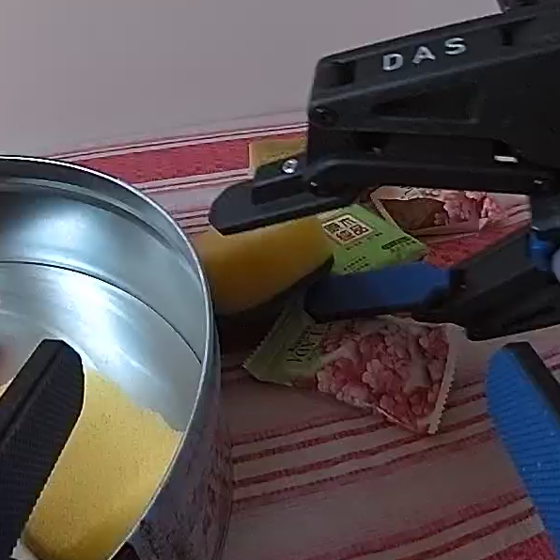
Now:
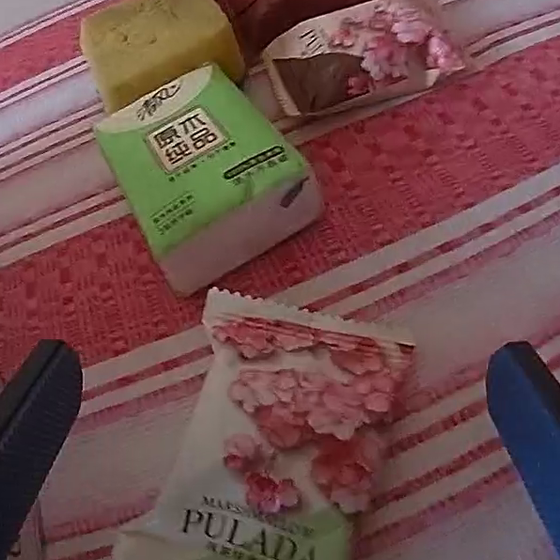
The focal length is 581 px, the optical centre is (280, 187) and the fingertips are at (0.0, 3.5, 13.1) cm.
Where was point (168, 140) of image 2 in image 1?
[335, 229]
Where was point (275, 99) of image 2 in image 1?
[390, 219]
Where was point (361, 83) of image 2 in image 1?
[441, 217]
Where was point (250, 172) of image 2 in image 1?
[397, 246]
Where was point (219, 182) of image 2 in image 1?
[380, 251]
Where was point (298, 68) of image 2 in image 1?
[399, 206]
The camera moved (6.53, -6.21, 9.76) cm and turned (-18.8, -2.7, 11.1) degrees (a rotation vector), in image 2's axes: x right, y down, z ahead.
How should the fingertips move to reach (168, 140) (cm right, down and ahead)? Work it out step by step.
Match in image 1: (335, 229)
Lens distortion: small
Without the rotation = (335, 229) rotated by (18.8, 2.7, -11.1) degrees = (354, 21)
Shift in x = 354 − 168 = 186 px
Pixels from centre = 354 − 280 = 74 px
Depth = (focal length × move right − pixels from centre × move ahead) / shift = (581 × 6.53 − 74 × 9.76) / 186 = (3793.93 − 722.24) / 186 = 3071.69 / 186 = 16.5 cm
Right of the camera = (x − centre x) × depth / focal length = (168 − 280) × 16.5 / 581 = -3.2 cm
Down from the camera = (y − centre y) × depth / focal length = (140 − 187) × 16.5 / 581 = -1.3 cm
Offset = (right, down, depth) − fingertips = (-3.2, -1.3, 16.5) − (0.0, 3.5, 13.1) = (-3.2, -4.8, 3.4) cm
Is that point where the fingertips would close? no
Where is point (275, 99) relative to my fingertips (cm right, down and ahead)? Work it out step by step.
Match in image 1: (390, 219)
Lens distortion: small
Without the rotation = (390, 219) rotated by (18.8, 2.7, -11.1) degrees = (409, -2)
Shift in x = 409 − 275 = 134 px
Pixels from centre = 409 − 280 = 129 px
Depth = (focal length × move right − pixels from centre × move ahead) / shift = (581 × 6.53 − 129 × 9.76) / 134 = (3793.93 − 1259.04) / 134 = 2534.89 / 134 = 18.9 cm
Right of the camera = (x − centre x) × depth / focal length = (275 − 280) × 18.9 / 581 = -0.2 cm
Down from the camera = (y − centre y) × depth / focal length = (99 − 187) × 18.9 / 581 = -2.9 cm
Offset = (right, down, depth) − fingertips = (-0.2, -2.9, 18.9) − (0.0, 3.5, 13.1) = (-0.2, -6.4, 5.8) cm
Is that point where the fingertips would close? no
